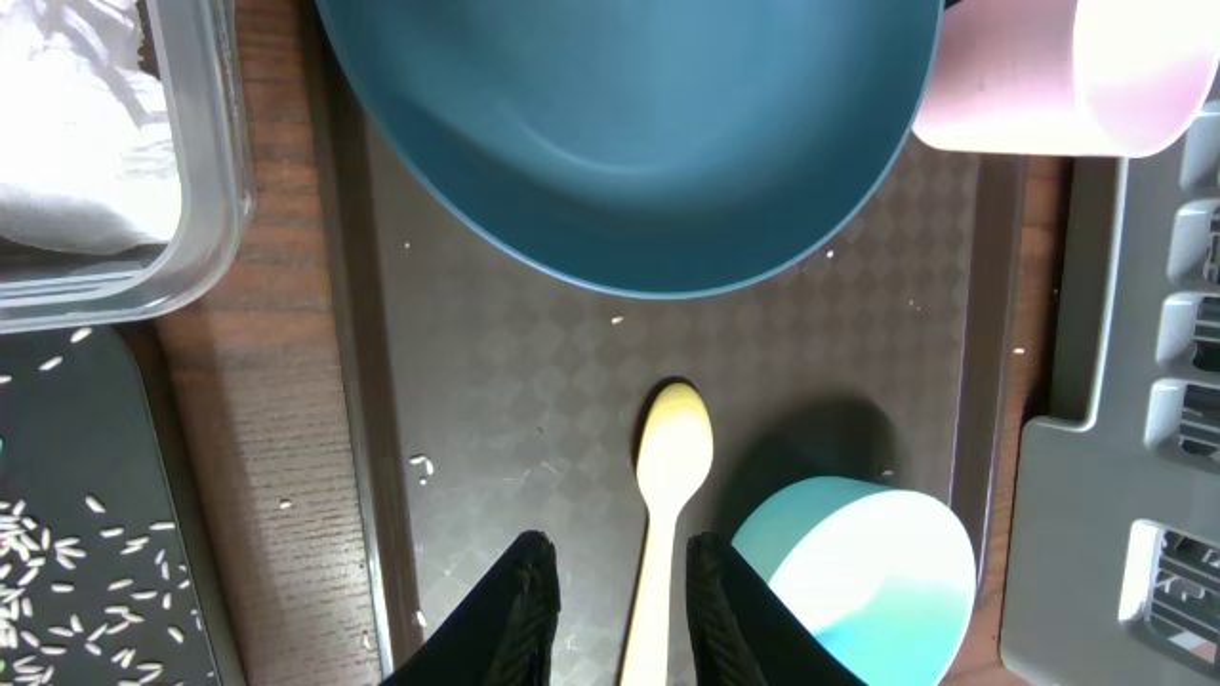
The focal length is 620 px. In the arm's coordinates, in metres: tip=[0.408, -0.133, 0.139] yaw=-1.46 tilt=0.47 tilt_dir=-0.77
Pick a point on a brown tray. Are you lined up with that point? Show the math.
Brown tray: at (506, 364)
Going straight down, the gripper lands at: (469, 375)
Offset right in the picture ≈ 0.013 m
Offset up in the picture ≈ 0.004 m
Picture right, in the arm's axes = (cos(yaw), sin(yaw)) = (cos(-1.46), sin(-1.46)) = (0.111, -0.994)
Picture up, in the arm's axes = (-sin(yaw), cos(yaw)) = (0.994, 0.111)
Move = offset right × picture right + offset up × picture up = 0.013 × (0.111, -0.994) + 0.004 × (0.994, 0.111) = (0.005, -0.012) m
Goal = tip + move = (0.408, -0.133) + (0.005, -0.012) = (0.413, -0.145) m
Distance to move = √(0.005² + (-0.012)²) = 0.013 m
Lined up (within 0.02 m)? 0.013 < 0.02, so yes
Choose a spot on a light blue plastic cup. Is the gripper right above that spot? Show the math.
Light blue plastic cup: at (858, 549)
Going straight down, the gripper lands at: (469, 375)
Offset right in the picture ≈ 0.187 m
Offset up in the picture ≈ -0.100 m
Picture right, in the arm's axes = (cos(yaw), sin(yaw)) = (cos(-1.46), sin(-1.46)) = (0.111, -0.994)
Picture up, in the arm's axes = (-sin(yaw), cos(yaw)) = (0.994, 0.111)
Move = offset right × picture right + offset up × picture up = 0.187 × (0.111, -0.994) + (-0.100) × (0.994, 0.111) = (-0.079, -0.197) m
Goal = tip + move = (0.408, -0.133) + (-0.079, -0.197) = (0.329, -0.330) m
Distance to move = √((-0.079)² + (-0.197)²) = 0.212 m
Lined up (within 0.02 m)? 0.212 ≥ 0.02, so no
